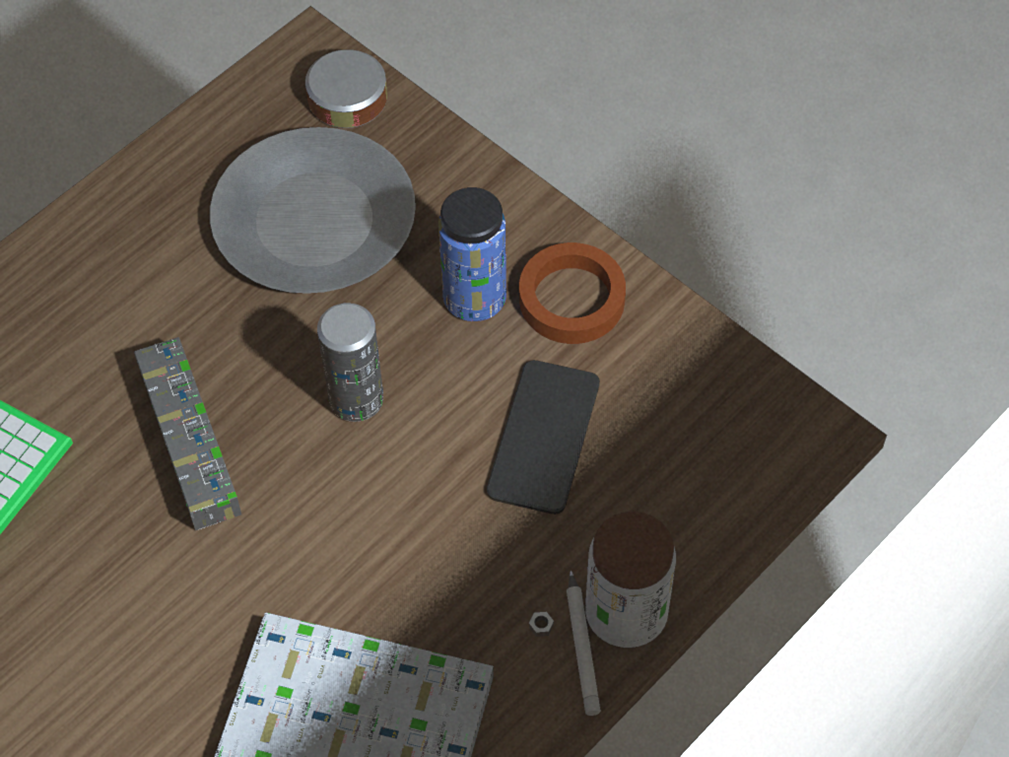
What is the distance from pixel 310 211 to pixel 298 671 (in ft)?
1.696

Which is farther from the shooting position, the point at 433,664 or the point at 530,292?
the point at 530,292

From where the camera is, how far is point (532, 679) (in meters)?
1.745

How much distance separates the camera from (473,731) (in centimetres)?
169.6

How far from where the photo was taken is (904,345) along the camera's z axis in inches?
111.59

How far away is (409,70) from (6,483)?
1.443 meters

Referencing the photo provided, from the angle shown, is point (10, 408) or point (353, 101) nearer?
point (10, 408)

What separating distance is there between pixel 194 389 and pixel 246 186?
262mm

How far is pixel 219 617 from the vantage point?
1.779 m

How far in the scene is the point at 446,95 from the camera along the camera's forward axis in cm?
308.6

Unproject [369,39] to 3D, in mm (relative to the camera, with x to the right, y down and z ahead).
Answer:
(-218, -545, 3147)

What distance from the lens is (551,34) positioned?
10.331 ft

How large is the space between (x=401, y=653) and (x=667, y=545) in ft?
0.857

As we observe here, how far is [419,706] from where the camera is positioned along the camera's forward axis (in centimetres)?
170.9

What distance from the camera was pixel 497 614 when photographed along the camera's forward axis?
1778 mm

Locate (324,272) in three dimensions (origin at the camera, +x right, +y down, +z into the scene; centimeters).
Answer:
(-18.1, -10.7, 196.7)

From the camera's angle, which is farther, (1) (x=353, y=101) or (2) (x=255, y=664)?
(1) (x=353, y=101)
